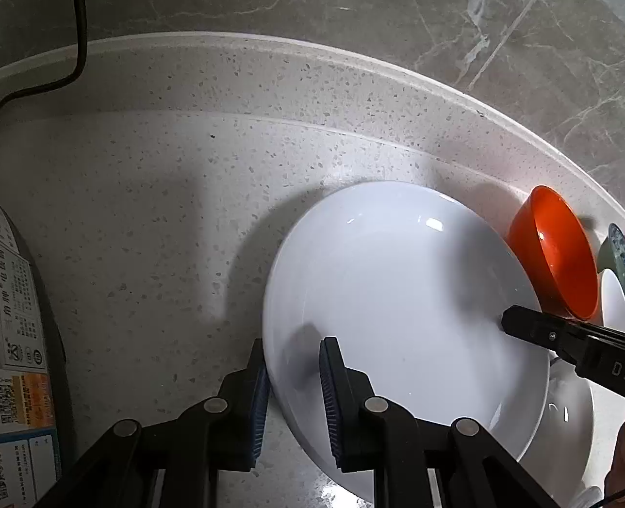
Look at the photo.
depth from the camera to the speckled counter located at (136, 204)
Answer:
~16.4 cm
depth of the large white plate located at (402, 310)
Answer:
~17.3 cm
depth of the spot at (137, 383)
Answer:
~12.3 cm
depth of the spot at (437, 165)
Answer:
~25.7 cm
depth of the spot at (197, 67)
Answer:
~16.6 cm
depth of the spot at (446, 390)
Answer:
~15.6 cm
